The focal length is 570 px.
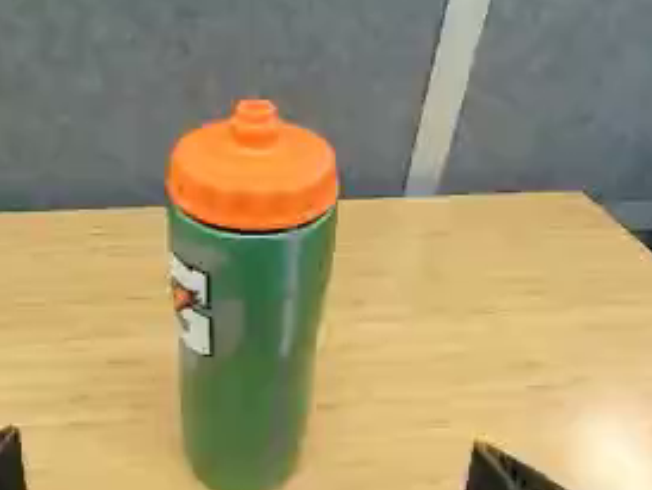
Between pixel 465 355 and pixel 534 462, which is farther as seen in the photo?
pixel 465 355

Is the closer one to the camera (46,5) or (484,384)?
(484,384)

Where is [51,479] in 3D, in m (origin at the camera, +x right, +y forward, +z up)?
(-0.162, 0.300, -0.138)

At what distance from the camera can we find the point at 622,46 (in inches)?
25.73

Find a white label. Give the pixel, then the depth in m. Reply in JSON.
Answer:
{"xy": [193, 310], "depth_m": 0.236}

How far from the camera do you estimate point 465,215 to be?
0.637m

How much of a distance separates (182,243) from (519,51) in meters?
0.509

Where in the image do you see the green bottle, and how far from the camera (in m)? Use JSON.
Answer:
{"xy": [243, 350], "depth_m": 0.244}

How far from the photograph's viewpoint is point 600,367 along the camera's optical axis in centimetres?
45.2

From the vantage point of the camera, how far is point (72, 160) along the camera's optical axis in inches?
21.85

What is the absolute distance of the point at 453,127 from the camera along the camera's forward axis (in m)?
0.655

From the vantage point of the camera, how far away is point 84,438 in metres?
0.328

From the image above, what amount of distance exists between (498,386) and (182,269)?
281mm

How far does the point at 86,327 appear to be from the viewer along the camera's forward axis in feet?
1.352

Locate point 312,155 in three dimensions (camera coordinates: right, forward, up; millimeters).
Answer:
(-6, 225, 34)

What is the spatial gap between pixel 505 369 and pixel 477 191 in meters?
0.317

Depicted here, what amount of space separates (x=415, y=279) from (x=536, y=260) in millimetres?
130

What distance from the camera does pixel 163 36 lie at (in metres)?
0.522

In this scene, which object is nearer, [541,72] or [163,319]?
[163,319]
